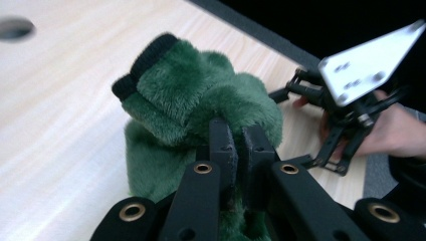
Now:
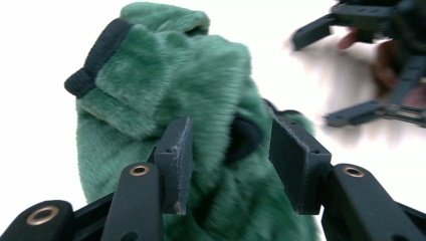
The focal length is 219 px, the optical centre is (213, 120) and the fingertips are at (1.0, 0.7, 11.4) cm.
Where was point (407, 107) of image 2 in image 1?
[330, 161]
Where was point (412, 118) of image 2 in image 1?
[332, 169]
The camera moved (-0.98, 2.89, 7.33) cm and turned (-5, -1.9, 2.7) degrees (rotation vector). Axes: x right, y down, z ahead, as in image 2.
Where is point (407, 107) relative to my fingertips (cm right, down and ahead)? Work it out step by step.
In image 1: (330, 161)
Lens distortion: small
Without the rotation = (330, 161) rotated by (5, 1.9, -2.7) degrees = (339, 136)
Disparity in x = 339 - 407 = -68 px
Pixels from centre = 339 - 213 = 126 px
Depth = (focal length × move right - pixels from centre × move ahead) / disparity = (219 × (-0.98) - 126 × 7.33) / (-68) = (-214.62 - 923.58) / (-68) = -1138.2 / (-68) = 16.7 cm
Right of the camera ≈ 15.0 cm
Down from the camera ≈ -1.0 cm
Offset = (right, down, depth) - fingertips = (15.0, -1.0, 16.7) - (1.0, 0.7, 11.4) = (14.0, -1.7, 5.3) cm
Would the fingertips close on that exact spot? no
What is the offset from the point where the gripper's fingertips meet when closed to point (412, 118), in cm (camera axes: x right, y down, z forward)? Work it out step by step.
In image 1: (332, 169)
Lens distortion: small
Without the rotation = (332, 169) rotated by (5, 1.9, -2.7) degrees = (342, 144)
Disparity in x = 342 - 412 = -70 px
Pixels from centre = 342 - 213 = 129 px
Depth = (focal length × move right - pixels from centre × move ahead) / disparity = (219 × (-0.98) - 129 × 7.33) / (-70) = (-214.62 - 945.57) / (-70) = -1160.19 / (-70) = 16.6 cm
Right of the camera ≈ 15.3 cm
Down from the camera ≈ -0.1 cm
Offset = (right, down, depth) - fingertips = (15.3, -0.1, 16.6) - (1.0, 0.7, 11.4) = (14.3, -0.8, 5.2) cm
Would the fingertips close on that exact spot? no
